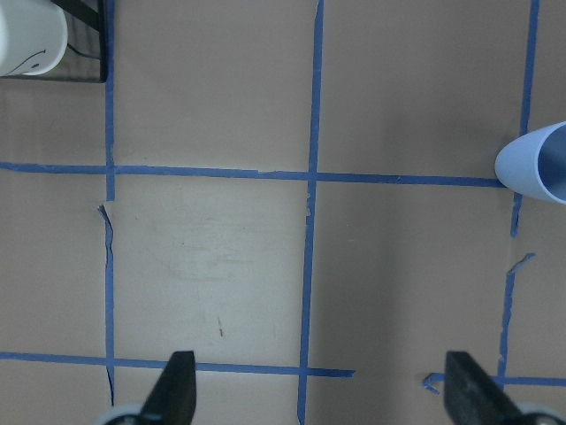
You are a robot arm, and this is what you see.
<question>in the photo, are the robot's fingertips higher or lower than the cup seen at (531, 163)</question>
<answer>Lower</answer>
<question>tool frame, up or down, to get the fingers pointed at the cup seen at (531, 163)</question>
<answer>Up</answer>
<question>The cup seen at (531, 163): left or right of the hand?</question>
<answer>Right</answer>
